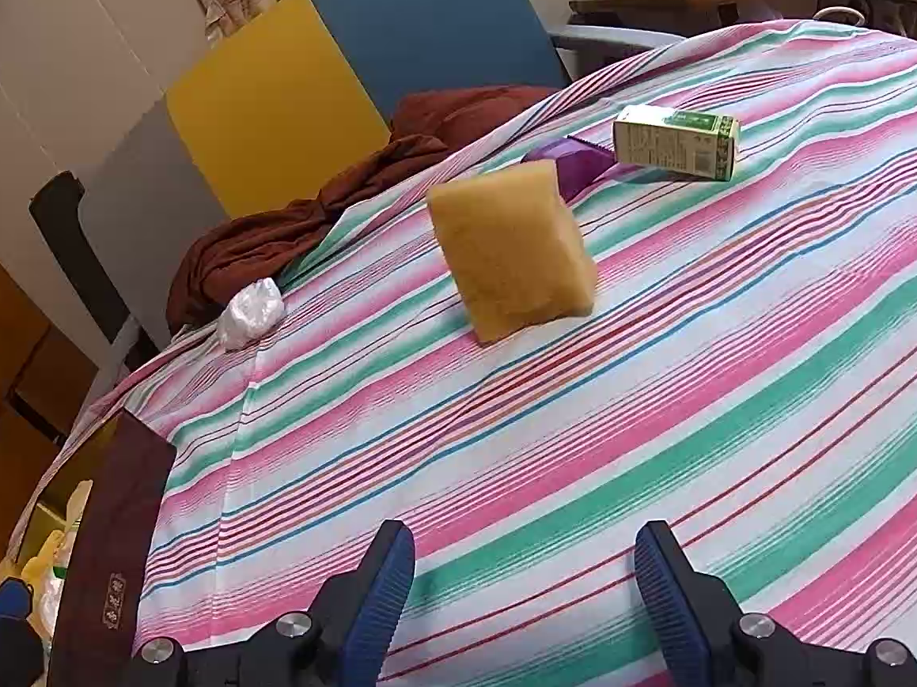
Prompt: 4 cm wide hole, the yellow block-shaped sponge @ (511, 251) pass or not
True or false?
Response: False.

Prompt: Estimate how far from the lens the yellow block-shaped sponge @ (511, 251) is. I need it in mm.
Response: 194 mm.

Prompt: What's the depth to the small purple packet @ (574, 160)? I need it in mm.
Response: 270 mm.

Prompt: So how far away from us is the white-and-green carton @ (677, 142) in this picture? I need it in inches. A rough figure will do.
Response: 9 in.

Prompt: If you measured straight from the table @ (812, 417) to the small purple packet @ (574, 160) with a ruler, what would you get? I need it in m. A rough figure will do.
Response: 0.21 m.

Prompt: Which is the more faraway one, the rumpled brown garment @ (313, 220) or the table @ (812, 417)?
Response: The rumpled brown garment.

